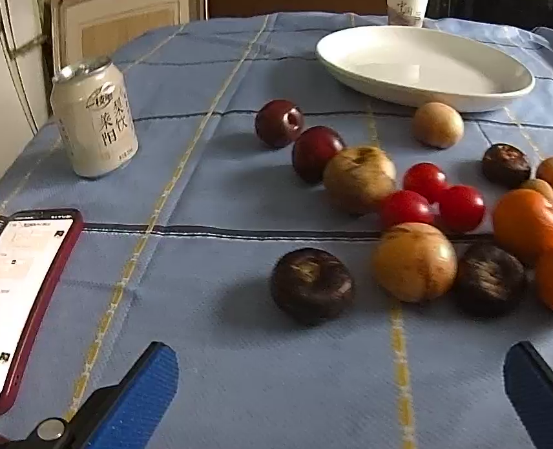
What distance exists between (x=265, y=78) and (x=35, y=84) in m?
1.362

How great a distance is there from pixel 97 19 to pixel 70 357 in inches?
57.81

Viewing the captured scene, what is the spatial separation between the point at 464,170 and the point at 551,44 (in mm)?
588

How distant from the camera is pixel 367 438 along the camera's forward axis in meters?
0.143

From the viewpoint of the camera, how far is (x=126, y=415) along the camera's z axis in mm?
81

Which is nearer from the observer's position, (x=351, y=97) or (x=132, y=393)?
(x=132, y=393)

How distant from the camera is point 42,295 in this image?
0.707 feet

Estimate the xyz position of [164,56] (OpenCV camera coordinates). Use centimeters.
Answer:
(-17.6, -25.1, 54.8)

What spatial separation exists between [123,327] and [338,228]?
144 mm

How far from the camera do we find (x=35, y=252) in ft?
0.794

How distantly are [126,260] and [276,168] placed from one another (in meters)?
0.131

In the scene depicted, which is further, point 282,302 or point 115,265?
point 115,265

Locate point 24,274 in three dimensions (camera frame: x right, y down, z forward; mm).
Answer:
(-171, 31, 227)

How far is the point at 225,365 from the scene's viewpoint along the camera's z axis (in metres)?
0.182

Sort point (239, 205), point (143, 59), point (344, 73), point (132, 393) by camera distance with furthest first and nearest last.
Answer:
1. point (143, 59)
2. point (344, 73)
3. point (239, 205)
4. point (132, 393)

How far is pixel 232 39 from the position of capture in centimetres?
59.2

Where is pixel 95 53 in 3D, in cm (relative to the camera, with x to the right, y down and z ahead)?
(-71.0, -63.9, 130.6)

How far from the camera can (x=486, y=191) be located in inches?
10.48

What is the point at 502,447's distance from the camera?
12.4 cm

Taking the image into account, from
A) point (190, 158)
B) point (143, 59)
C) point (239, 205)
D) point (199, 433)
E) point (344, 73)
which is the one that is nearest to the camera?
point (199, 433)

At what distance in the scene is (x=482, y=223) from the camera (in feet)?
0.792

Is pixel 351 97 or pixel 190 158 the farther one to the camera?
pixel 351 97

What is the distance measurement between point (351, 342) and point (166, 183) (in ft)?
0.626
